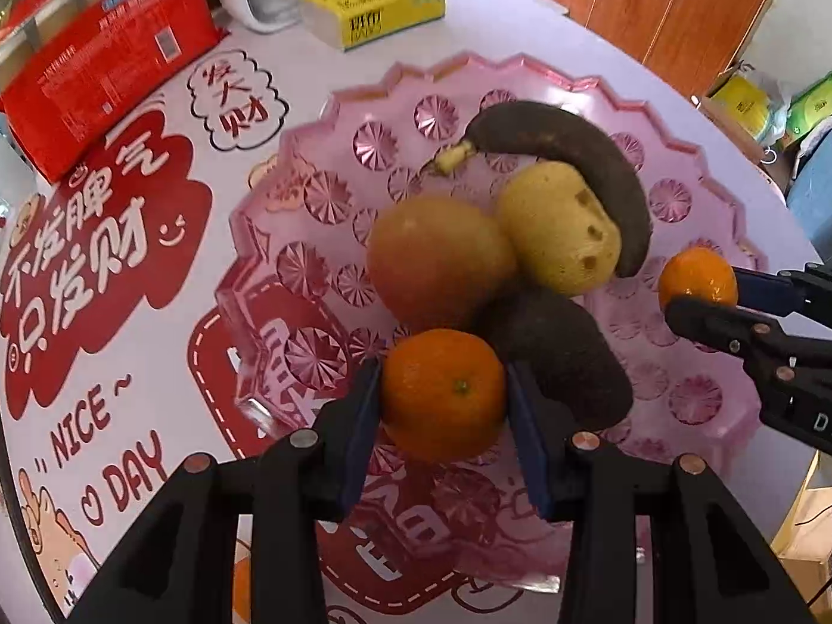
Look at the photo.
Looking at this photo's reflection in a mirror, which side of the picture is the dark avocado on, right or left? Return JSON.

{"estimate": "left"}

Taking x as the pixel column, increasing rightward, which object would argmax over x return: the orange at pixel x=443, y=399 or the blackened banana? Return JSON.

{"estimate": "the blackened banana"}

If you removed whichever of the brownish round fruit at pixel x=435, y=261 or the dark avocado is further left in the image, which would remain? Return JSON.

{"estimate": "the dark avocado"}

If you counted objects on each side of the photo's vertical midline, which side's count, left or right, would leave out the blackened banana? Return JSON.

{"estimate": "left"}

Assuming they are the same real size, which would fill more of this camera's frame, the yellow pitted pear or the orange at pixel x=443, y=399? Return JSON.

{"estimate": "the orange"}

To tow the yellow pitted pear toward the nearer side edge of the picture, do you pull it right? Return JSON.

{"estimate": "yes"}

